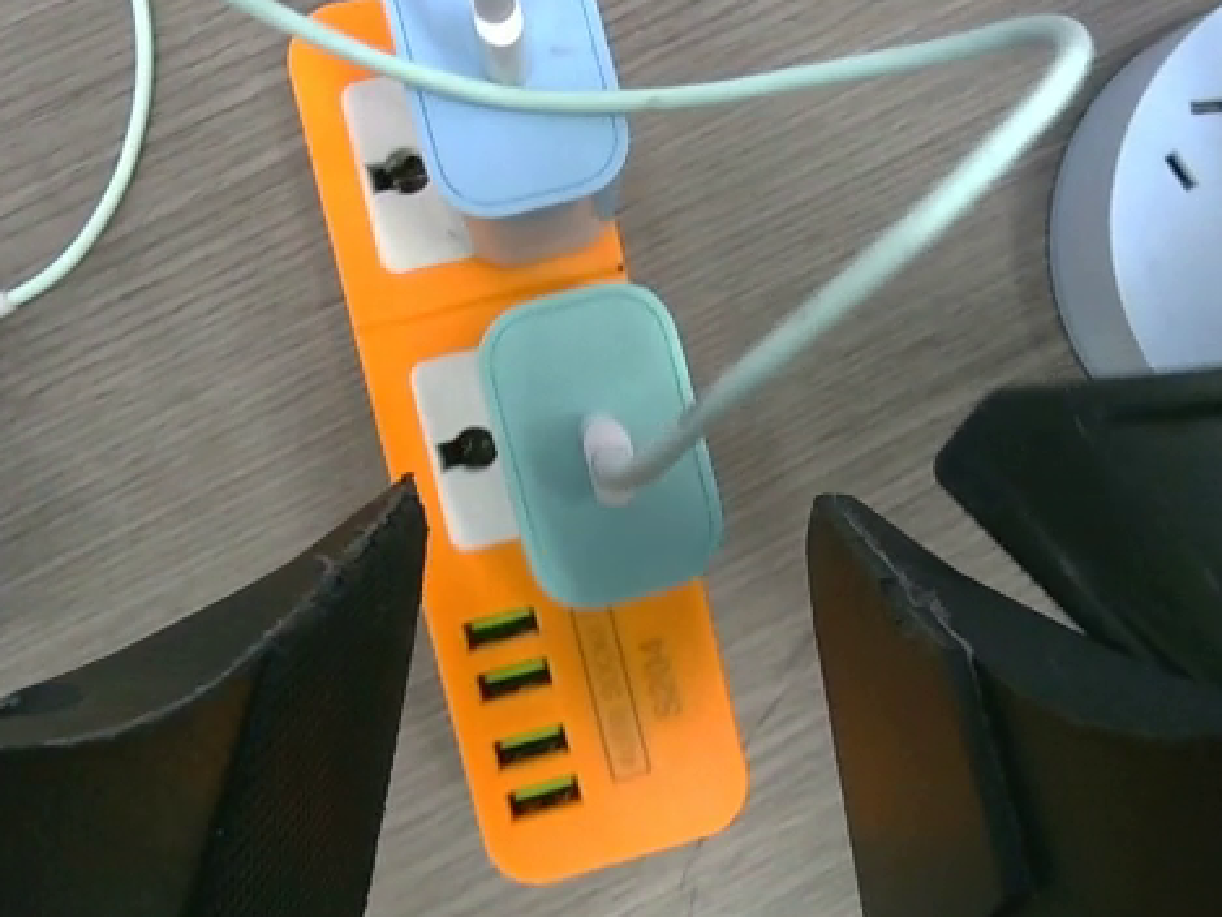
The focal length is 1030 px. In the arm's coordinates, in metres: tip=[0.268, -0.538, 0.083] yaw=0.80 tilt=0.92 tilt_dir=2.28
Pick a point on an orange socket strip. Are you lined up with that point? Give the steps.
Orange socket strip: at (597, 733)
Going straight down, the gripper lands at: (625, 519)
Error right in the image ≈ -0.001 m
Error up in the image ≈ -0.040 m
Image right, in the arm's axes = (cos(yaw), sin(yaw)) = (cos(0.80), sin(0.80)) = (0.697, 0.717)
Image up, in the arm's axes = (-sin(yaw), cos(yaw)) = (-0.717, 0.697)
Move = error right × image right + error up × image up = -0.001 × (0.697, 0.717) + (-0.040) × (-0.717, 0.697) = (0.028, -0.029) m
Goal = tip + move = (0.268, -0.538) + (0.028, -0.029) = (0.296, -0.567) m
Length of the move = √(0.028² + (-0.029)²) = 0.040 m
Lined up (within 0.02 m)? 0.040 ≥ 0.02, so no
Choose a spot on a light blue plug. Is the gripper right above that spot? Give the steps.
Light blue plug: at (527, 178)
Going straight down, the gripper lands at: (625, 519)
Error right in the image ≈ -0.014 m
Error up in the image ≈ 0.046 m
Image right, in the arm's axes = (cos(yaw), sin(yaw)) = (cos(0.80), sin(0.80)) = (0.697, 0.717)
Image up, in the arm's axes = (-sin(yaw), cos(yaw)) = (-0.717, 0.697)
Move = error right × image right + error up × image up = -0.014 × (0.697, 0.717) + 0.046 × (-0.717, 0.697) = (-0.043, 0.022) m
Goal = tip + move = (0.268, -0.538) + (-0.043, 0.022) = (0.225, -0.516) m
Length of the move = √((-0.043)² + 0.022²) = 0.048 m
Lined up (within 0.02 m)? 0.048 ≥ 0.02, so no
